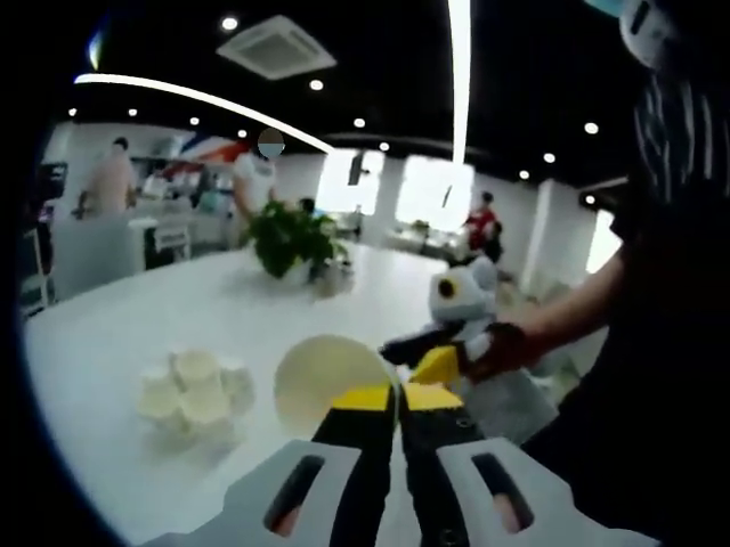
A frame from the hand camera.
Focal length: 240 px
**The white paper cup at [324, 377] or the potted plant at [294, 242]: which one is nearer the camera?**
The white paper cup

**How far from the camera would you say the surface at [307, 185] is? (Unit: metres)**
Around 5.58 metres

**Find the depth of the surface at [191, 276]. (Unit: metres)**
Around 0.74 metres

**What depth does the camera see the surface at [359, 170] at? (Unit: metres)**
Around 2.05 metres

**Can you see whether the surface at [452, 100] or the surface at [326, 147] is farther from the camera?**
The surface at [326, 147]

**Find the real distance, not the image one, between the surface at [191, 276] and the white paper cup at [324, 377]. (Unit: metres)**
Around 0.99 metres

